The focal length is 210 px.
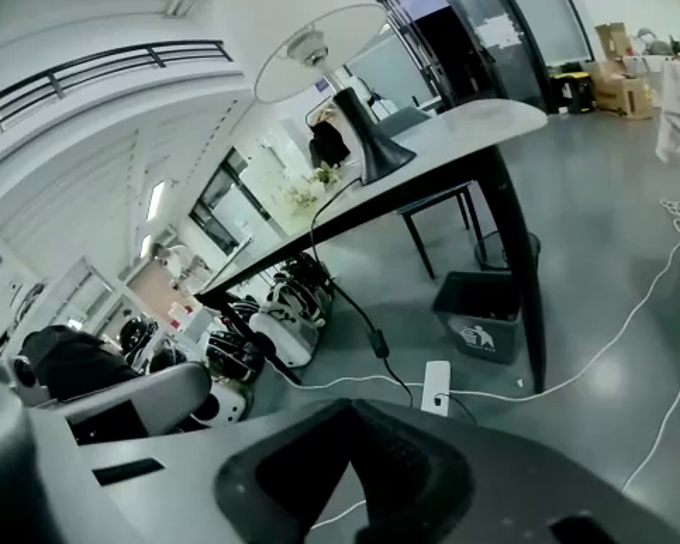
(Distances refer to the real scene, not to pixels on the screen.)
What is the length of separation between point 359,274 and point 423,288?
0.60 meters

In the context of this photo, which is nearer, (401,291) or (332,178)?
(332,178)

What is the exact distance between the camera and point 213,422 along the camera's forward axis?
41.78 inches

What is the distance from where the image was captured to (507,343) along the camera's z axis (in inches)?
19.55

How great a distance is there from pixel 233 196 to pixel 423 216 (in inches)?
181.76

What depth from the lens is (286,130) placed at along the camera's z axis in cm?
295.5

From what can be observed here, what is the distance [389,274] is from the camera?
1400 mm

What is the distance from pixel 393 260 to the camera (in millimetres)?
1495

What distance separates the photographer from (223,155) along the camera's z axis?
13.391ft

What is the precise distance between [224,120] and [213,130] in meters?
0.30

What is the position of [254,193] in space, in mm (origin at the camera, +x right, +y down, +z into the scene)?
(-1599, -1481, 3813)

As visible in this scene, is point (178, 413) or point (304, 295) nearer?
point (178, 413)

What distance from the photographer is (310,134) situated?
308.8 centimetres

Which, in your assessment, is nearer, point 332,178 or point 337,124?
point 332,178

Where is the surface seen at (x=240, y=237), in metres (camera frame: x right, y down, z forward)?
(-2.525, -0.909, 5.186)

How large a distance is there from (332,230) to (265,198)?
3918 mm

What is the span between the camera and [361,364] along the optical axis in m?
0.98
